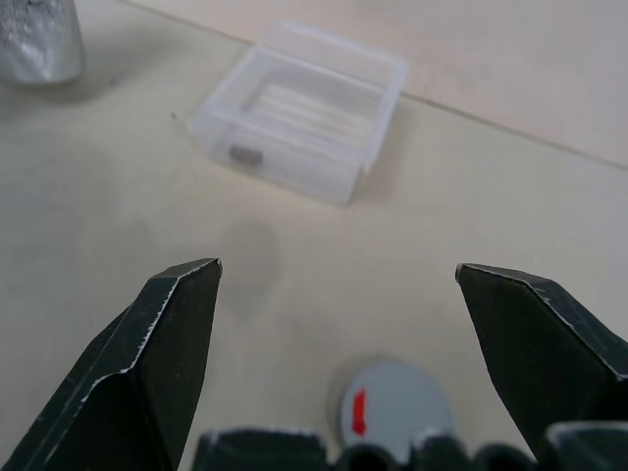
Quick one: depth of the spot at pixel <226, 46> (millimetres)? 319 millimetres
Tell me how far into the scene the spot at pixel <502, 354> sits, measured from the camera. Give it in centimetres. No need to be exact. 8 centimetres
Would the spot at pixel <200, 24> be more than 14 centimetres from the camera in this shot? Yep
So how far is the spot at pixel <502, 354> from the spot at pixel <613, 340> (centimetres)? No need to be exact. 2 centimetres
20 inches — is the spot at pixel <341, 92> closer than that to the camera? Yep
